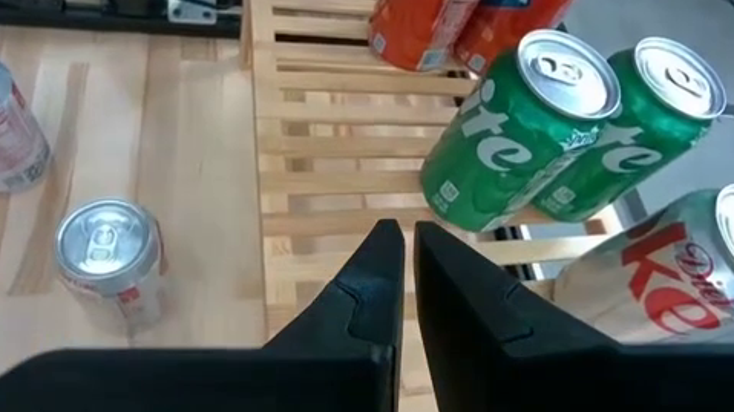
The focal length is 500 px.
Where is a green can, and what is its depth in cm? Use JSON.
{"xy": [535, 111], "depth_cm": 22.4}
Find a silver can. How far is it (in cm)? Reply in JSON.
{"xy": [716, 267], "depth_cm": 20.7}
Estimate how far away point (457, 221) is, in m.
0.302
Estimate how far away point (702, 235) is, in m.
0.213
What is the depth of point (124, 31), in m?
0.531
